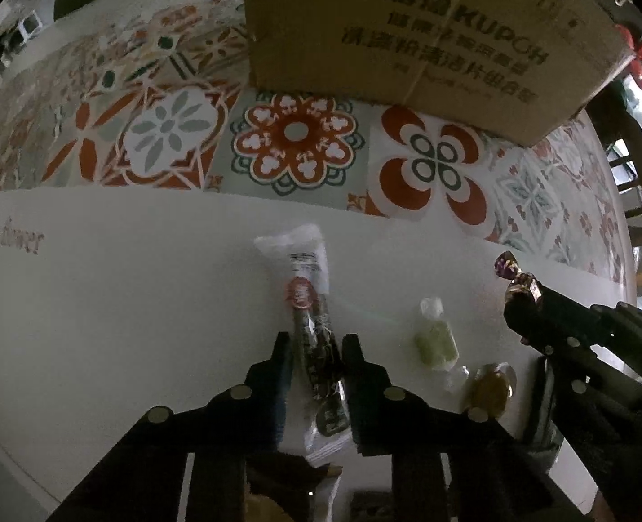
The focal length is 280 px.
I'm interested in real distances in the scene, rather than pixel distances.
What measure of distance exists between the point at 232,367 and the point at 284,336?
0.109 ft

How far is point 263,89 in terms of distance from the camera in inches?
6.10

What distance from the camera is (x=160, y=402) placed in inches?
4.39

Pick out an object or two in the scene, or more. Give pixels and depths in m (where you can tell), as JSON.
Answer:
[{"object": "gold wrapped candy", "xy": [491, 389], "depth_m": 0.118}, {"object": "pale green wrapped candy", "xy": [435, 342], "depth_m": 0.124}, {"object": "brown cardboard box", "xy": [410, 34]}, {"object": "patterned tile mat", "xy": [294, 142], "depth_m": 0.152}, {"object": "long clear snack stick packet", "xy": [312, 326]}]

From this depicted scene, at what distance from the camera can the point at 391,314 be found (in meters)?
0.13

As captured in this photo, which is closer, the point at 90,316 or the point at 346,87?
the point at 90,316

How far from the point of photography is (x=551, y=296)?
0.11 m

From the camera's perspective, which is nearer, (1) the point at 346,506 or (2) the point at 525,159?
(1) the point at 346,506

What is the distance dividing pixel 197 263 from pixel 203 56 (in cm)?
18.3

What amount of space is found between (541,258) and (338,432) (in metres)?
0.18

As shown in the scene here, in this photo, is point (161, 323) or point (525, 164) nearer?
point (161, 323)

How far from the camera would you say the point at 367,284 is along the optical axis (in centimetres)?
13.6

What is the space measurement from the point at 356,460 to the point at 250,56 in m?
0.23

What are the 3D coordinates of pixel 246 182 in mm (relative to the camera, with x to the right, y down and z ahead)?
(-40, -43, 143)

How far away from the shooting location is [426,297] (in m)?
0.14

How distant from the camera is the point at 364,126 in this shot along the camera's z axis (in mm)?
160

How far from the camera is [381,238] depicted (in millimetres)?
142

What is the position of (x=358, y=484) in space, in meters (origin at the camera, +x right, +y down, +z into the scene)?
(0.021, 0.117, 0.109)
